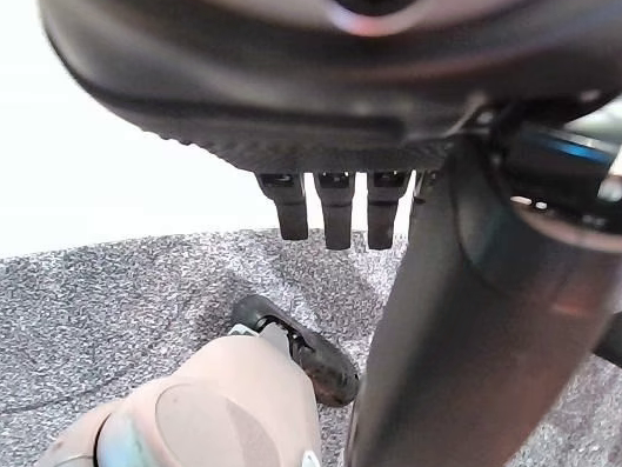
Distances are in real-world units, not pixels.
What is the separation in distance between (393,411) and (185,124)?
8.2 centimetres

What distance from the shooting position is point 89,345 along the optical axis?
1.577 feet

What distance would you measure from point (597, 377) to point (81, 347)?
73.9 cm

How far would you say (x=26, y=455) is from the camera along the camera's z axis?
448mm

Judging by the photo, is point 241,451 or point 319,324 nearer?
point 241,451

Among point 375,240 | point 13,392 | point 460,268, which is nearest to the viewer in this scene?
point 460,268

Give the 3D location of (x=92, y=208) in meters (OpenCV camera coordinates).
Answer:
(-0.289, -0.030, 0.514)

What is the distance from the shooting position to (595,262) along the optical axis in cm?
5.4

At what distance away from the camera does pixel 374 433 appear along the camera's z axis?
0.325 feet

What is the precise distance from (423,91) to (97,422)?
0.452 feet

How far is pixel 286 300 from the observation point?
0.511 meters

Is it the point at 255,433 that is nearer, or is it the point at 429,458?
the point at 429,458

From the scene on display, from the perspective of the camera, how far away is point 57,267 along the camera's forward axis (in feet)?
1.627

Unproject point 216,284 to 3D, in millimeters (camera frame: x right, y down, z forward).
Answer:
(-130, 72, 510)

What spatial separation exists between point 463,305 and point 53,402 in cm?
56.6

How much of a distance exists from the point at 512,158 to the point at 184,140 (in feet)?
0.206

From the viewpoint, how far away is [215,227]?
0.525 metres

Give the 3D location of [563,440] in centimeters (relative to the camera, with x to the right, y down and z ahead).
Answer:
(37.6, 30.8, 47.3)

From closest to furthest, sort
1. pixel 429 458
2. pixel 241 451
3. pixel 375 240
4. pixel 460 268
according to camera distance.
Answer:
pixel 460 268 → pixel 429 458 → pixel 241 451 → pixel 375 240

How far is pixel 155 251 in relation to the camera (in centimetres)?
51.2

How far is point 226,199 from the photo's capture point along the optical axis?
53.3 cm

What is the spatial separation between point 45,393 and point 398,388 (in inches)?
21.32

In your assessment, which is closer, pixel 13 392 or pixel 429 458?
pixel 429 458
